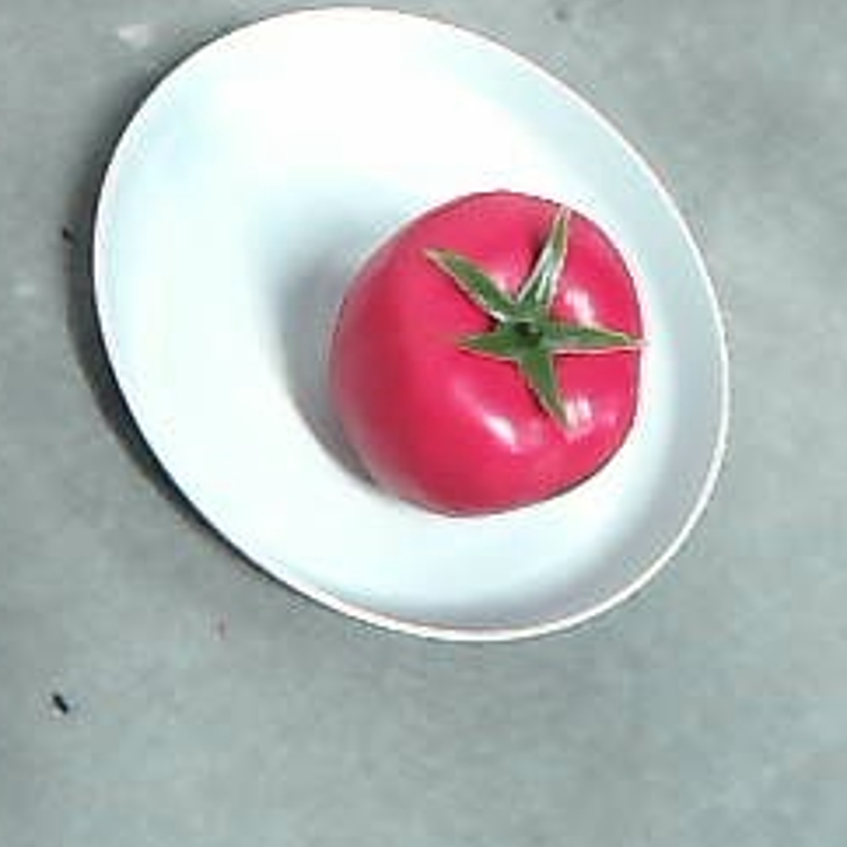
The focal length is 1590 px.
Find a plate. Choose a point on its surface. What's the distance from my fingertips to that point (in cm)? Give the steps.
Where the fingertips would meet: at (381, 772), depth ≈ 12.3 cm
Plate: at (222, 250), depth ≈ 43.0 cm
Forward = object depth − fingertip depth = 43.0 − 12.3 = 30.7 cm
Right of the fingertips ≈ -4.1 cm
Down from the fingertips ≈ -6.8 cm
Total distance = √(forward² + right² + down²) = √(30.7² + (-4.1)² + (-6.8)²) = 31.7 cm
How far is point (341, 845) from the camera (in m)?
0.38
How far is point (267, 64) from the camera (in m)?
0.45
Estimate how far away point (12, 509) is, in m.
0.38
